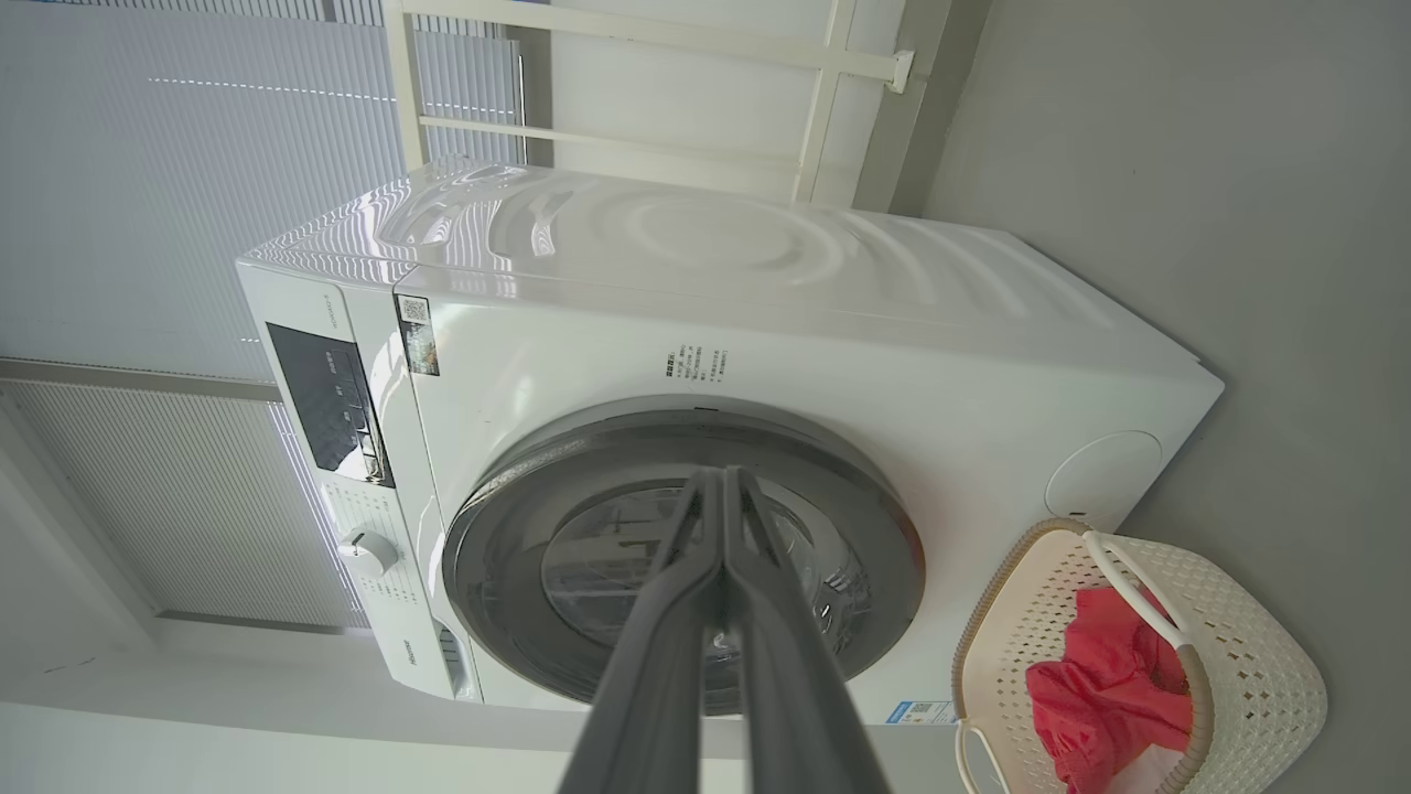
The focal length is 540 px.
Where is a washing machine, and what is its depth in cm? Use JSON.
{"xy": [556, 334], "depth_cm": 41.6}
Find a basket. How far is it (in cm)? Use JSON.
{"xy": [1251, 674], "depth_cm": 31.6}
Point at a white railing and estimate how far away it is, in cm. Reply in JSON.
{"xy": [825, 56], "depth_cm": 101.8}
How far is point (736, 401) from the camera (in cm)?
43.8
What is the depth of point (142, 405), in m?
1.418
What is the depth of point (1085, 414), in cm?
44.1
